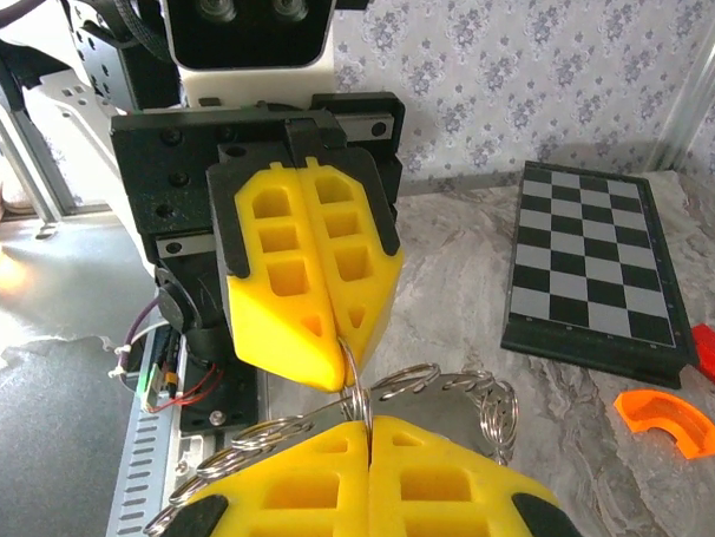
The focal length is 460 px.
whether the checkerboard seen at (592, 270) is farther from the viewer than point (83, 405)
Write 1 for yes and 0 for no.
1
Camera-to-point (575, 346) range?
Approx. 46.2 centimeters.
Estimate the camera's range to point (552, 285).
Approx. 51.0 centimeters.
